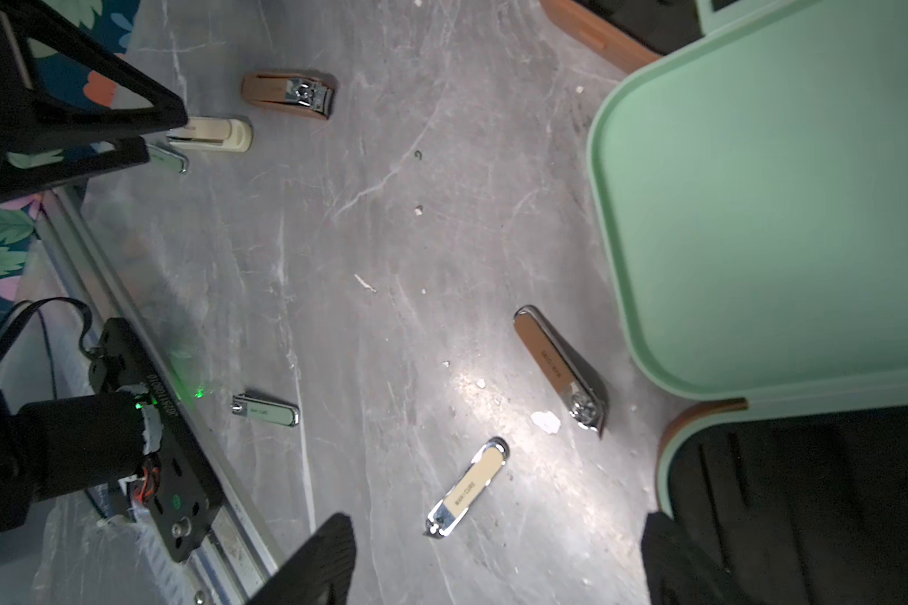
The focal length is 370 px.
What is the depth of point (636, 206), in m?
0.149
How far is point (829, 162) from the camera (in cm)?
12.4
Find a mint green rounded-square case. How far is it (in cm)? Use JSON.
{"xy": [800, 201], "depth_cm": 12.8}
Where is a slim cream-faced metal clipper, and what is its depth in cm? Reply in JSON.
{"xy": [468, 488], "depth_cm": 18.0}
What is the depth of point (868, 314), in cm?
12.2
